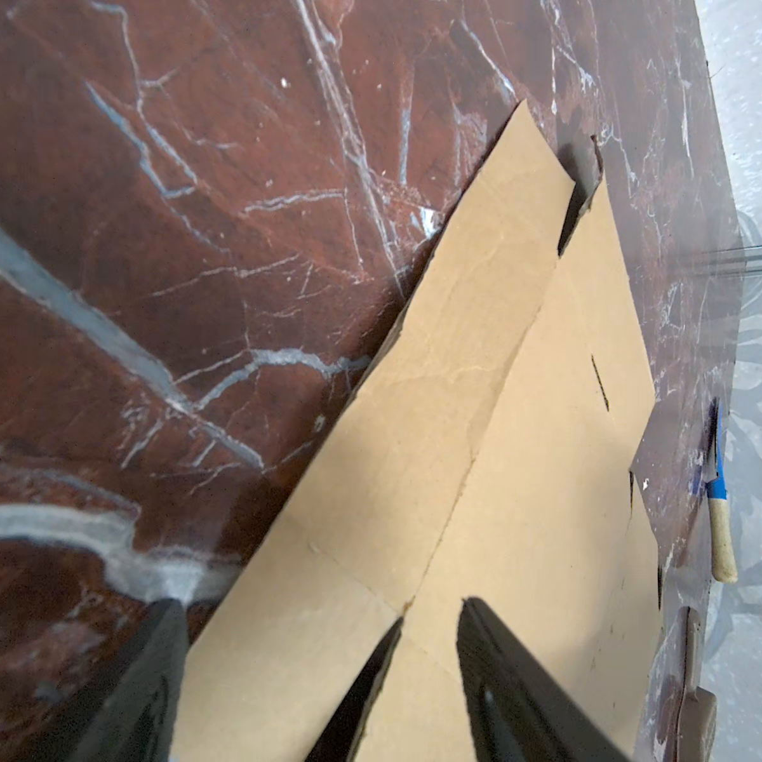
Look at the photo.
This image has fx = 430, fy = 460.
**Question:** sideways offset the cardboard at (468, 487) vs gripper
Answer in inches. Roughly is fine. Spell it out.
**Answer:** right: two inches

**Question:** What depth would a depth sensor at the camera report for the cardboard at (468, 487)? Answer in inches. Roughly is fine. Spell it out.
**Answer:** six inches

